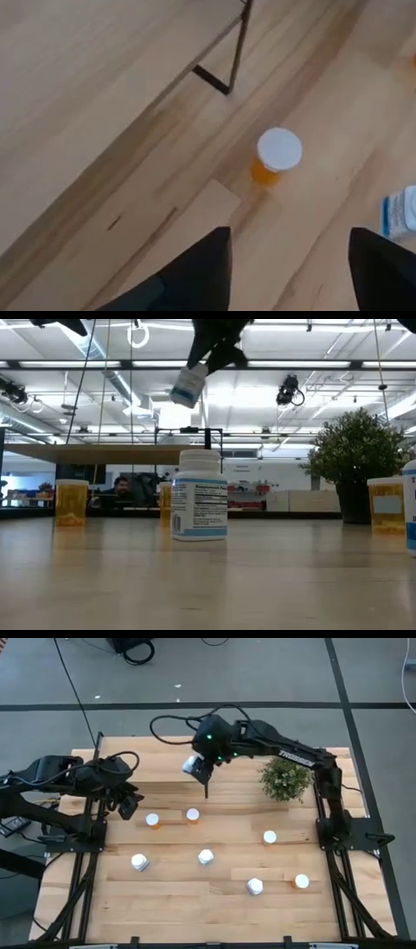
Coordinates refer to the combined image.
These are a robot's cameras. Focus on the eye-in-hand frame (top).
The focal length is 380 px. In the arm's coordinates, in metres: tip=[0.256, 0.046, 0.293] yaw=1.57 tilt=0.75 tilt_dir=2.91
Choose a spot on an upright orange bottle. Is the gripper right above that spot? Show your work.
Upright orange bottle: at (276, 155)
Where the gripper would land: (212, 307)
Offset right in the image ~ 0.051 m
Offset up in the image ~ 0.139 m
Image right, in the arm's axes = (cos(yaw), sin(yaw)) = (cos(1.57), sin(1.57)) = (0.001, 1.000)
Image up, in the arm's axes = (-sin(yaw), cos(yaw)) = (-1.000, 0.001)
Move = offset right * image right + offset up * image up = 0.051 * (0.001, 1.000) + 0.139 * (-1.000, 0.001) = (-0.139, 0.051) m
New position = tip + move = (0.256, 0.046) + (-0.139, 0.051) = (0.117, 0.097) m
Distance to move = sqrt((-0.139)**2 + 0.051**2) = 0.148 m
Lined up (within 0.02 m)? 0.148 >= 0.02, so no
